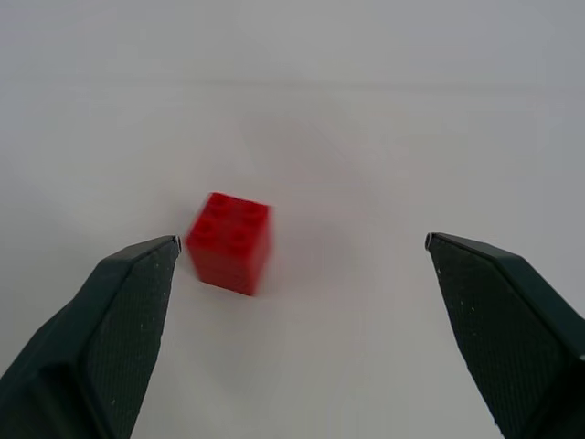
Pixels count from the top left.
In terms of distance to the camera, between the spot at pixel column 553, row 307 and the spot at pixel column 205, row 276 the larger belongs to the spot at pixel column 205, row 276.
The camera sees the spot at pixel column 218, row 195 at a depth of 0.172 meters.
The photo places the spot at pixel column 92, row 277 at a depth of 0.071 meters.
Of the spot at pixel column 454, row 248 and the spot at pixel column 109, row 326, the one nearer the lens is the spot at pixel column 109, row 326.
